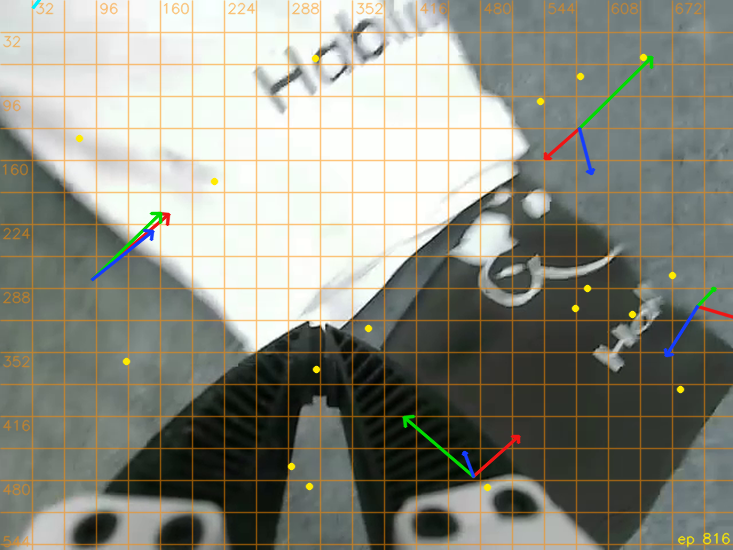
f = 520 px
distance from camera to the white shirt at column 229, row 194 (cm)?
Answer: 21.2 cm
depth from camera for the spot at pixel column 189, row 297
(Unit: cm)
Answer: 22.4 cm
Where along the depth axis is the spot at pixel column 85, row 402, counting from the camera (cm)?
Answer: 22.6 cm
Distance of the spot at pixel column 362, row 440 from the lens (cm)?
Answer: 9.5 cm
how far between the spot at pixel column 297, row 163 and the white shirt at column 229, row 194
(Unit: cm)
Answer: 3.0 cm
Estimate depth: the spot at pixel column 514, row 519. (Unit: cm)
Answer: 7.5 cm
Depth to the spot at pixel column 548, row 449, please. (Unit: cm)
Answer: 25.3 cm
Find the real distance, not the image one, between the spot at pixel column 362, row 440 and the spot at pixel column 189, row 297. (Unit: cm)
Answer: 15.0 cm
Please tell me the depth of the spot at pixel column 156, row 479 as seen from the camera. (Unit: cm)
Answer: 8.2 cm
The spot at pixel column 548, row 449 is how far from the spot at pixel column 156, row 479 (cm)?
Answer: 21.8 cm
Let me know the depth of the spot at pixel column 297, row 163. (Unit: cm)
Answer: 21.3 cm
